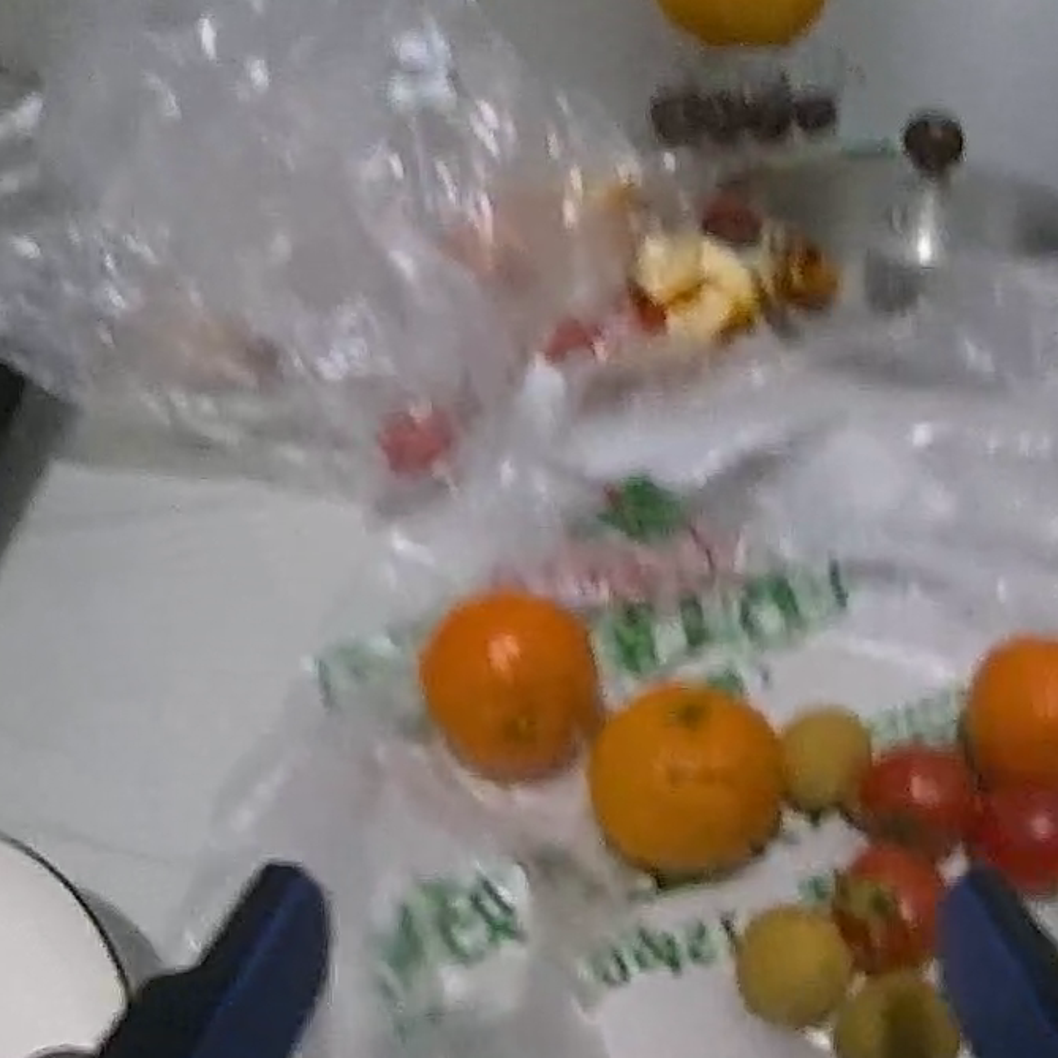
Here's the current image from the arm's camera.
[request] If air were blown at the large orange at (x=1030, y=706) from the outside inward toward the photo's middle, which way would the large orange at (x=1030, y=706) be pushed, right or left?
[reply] left
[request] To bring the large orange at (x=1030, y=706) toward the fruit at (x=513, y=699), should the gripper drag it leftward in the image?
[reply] yes
